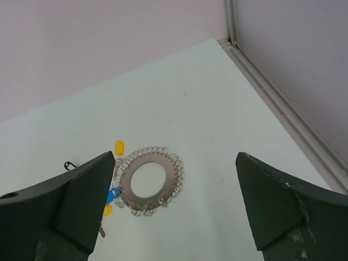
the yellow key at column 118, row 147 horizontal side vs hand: left
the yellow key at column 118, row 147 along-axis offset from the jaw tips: 22.6cm
